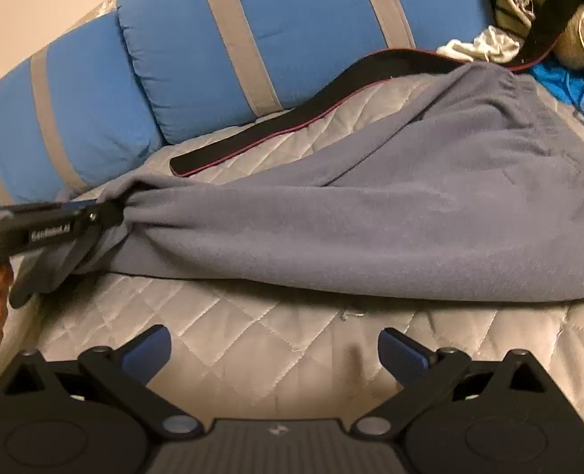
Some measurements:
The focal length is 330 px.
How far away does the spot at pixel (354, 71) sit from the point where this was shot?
approx. 0.399 m

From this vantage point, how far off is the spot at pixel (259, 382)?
approx. 0.188 m

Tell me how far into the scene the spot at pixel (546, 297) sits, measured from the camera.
approx. 0.146 m

